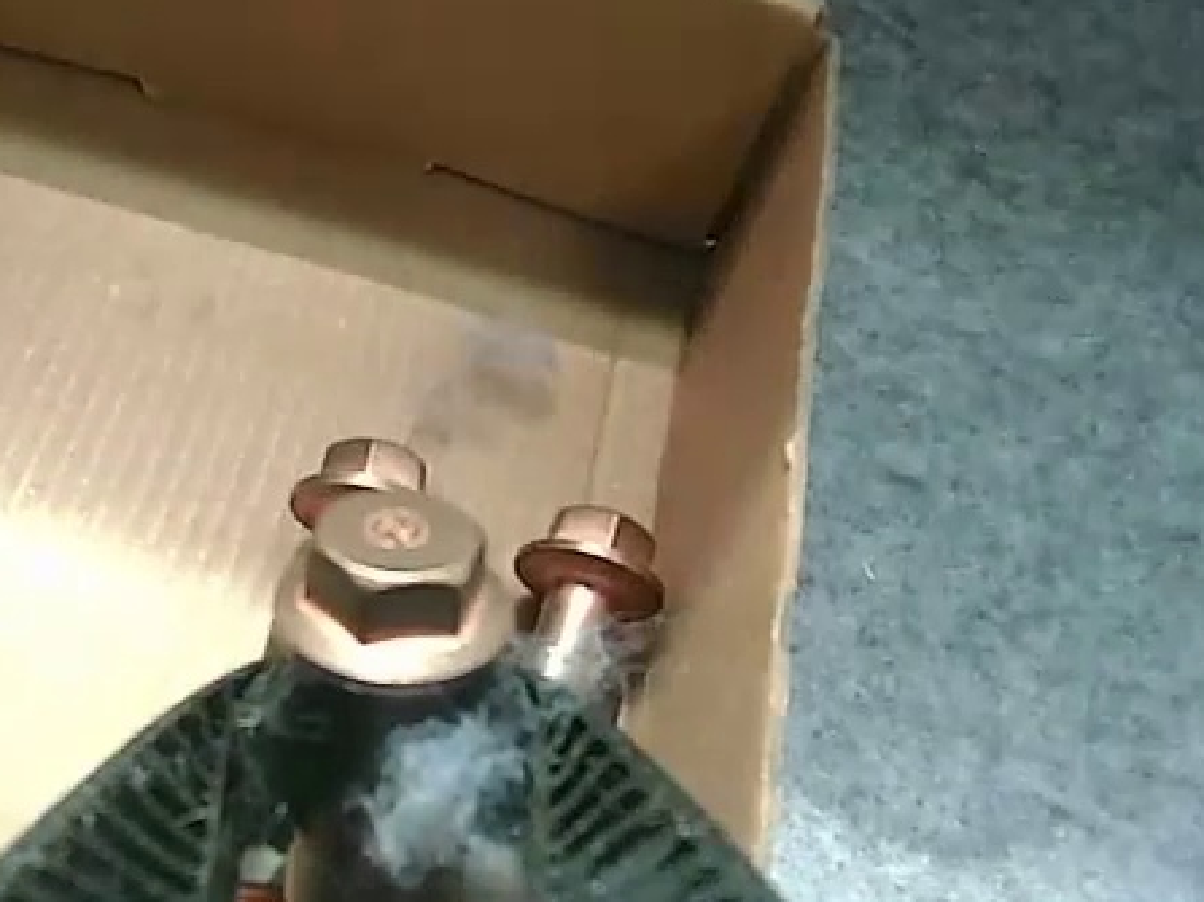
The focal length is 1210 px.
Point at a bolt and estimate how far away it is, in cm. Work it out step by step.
Position in the image: (354, 464)
Edges: (293, 496), (412, 454)
Apparent span = sqrt((412 - 293)^2 + (496 - 454)^2) = 126 px
True span ≈ 1.8 cm
Depth = focal length * true span / apparent span = 1210 * 1.8 / 126 = 17.3 cm
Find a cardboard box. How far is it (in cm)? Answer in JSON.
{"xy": [41, 173], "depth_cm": 19.7}
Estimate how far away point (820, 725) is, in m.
0.17
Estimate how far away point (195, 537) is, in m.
0.17
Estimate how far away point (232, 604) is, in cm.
16.7
